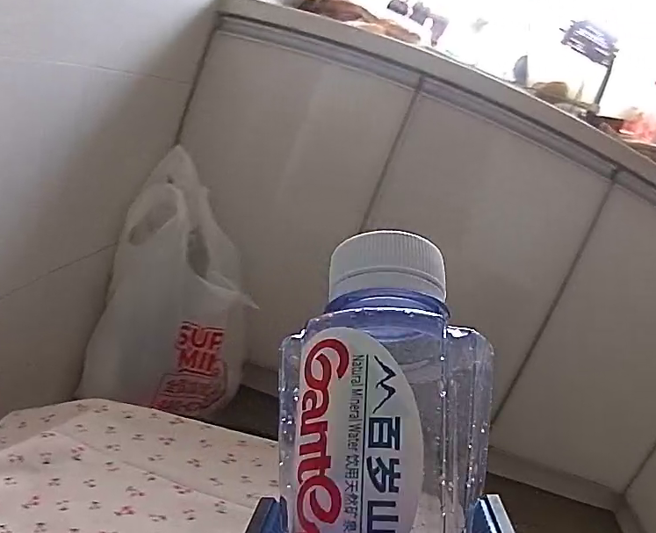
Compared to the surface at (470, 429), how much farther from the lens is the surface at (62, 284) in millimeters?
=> How much farther the surface at (62, 284) is than the surface at (470, 429) from the camera: 652 mm.
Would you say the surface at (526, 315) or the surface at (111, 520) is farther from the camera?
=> Between the surface at (526, 315) and the surface at (111, 520), the one lying at greater depth is the surface at (526, 315).
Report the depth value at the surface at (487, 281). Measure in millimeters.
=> The camera depth at the surface at (487, 281) is 994 mm.
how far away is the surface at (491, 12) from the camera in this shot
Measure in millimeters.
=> In camera coordinates, the surface at (491, 12) has a depth of 1397 mm.
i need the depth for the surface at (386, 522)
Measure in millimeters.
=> The surface at (386, 522) appears at a camera distance of 93 mm.
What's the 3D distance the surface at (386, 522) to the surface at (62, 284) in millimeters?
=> A string stretched from the surface at (386, 522) to the surface at (62, 284) would measure 788 mm.
